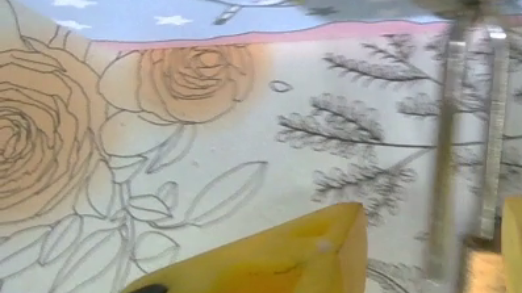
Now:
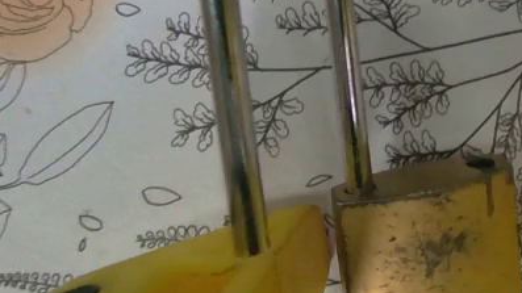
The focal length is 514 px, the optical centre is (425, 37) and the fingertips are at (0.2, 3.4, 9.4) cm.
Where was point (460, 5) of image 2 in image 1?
out of view
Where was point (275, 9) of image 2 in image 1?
[398, 97]
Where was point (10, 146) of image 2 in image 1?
[180, 192]
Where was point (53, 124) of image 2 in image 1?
[215, 176]
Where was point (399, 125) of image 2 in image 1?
[486, 194]
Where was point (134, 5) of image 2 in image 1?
[287, 84]
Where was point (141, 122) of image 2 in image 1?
[288, 181]
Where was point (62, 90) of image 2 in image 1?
[224, 148]
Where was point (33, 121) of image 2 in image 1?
[199, 173]
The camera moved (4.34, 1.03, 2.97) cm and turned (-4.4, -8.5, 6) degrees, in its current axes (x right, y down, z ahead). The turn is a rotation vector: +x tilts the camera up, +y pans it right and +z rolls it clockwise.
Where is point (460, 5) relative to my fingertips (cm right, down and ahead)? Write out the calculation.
Match in image 1: out of view, so can't triangulate
Depth by eye: about 10.4 cm
Right of the camera = (x - centre x) * depth / focal length = (460 - 425) * 10.4 / 514 = 0.7 cm
Down from the camera = (y - centre y) * depth / focal length = (5 - 37) * 10.4 / 514 = -0.6 cm
From the fingertips = (right, down, depth) - fingertips = (0.7, -0.6, 10.4) - (0.2, 3.4, 9.4) = (0.5, -4.0, 1.0) cm
Between the fingers? no
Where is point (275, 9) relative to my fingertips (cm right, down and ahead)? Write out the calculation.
Match in image 1: (398, 97)
Lens distortion: small
Corrected for the turn = (398, 97) rotated by (4.4, 8.5, -6) degrees = (479, 56)
Parallax in x = 479 - 275 = 204 px
Pixels from centre = 479 - 425 = 54 px
Depth = (focal length * move right - pixels from centre * move ahead) / parallax = (514 * 4.34 - 54 * 2.97) / 204 = (2230.76 - 160.38) / 204 = 2070.38 / 204 = 10.1 cm
Right of the camera = (x - centre x) * depth / focal length = (275 - 425) * 10.1 / 514 = -2.9 cm
Down from the camera = (y - centre y) * depth / focal length = (9 - 37) * 10.1 / 514 = -0.6 cm
From the fingertips = (right, down, depth) - fingertips = (-2.9, -0.6, 10.1) - (0.2, 3.4, 9.4) = (-3.1, -4.0, 0.7) cm
Between the fingers? no
